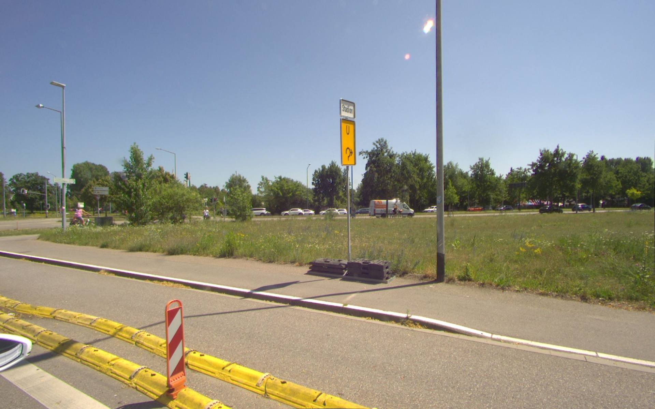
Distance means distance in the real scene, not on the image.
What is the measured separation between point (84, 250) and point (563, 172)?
198 feet

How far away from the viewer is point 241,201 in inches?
1276

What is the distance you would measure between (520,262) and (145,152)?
80.8 ft

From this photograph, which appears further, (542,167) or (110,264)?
(542,167)

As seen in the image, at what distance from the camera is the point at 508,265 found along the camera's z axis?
7.34m

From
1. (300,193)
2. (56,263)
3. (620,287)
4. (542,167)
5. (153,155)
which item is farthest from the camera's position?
(300,193)

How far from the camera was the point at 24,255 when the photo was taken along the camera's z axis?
11.7 m

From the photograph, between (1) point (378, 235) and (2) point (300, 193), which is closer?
(1) point (378, 235)

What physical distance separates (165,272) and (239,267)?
1.68 metres

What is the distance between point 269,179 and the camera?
232 ft

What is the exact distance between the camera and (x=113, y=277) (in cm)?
791

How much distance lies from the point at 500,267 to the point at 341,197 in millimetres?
72542

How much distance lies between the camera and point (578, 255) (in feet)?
29.6

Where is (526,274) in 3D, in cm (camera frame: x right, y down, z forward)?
(401, 123, 674)

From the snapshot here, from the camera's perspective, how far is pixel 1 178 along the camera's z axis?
780 inches

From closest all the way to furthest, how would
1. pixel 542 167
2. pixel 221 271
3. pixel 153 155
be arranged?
pixel 221 271, pixel 153 155, pixel 542 167

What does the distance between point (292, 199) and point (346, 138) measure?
210 feet

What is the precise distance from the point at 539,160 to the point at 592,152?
10.6m

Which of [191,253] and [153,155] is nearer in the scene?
[191,253]

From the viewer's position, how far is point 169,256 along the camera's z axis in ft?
33.6

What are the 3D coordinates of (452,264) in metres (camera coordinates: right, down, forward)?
(2.86, 1.18, 7.68)

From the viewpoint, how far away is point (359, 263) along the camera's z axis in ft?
22.1

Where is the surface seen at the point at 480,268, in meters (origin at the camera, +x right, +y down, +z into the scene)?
(3.15, 1.15, 6.91)
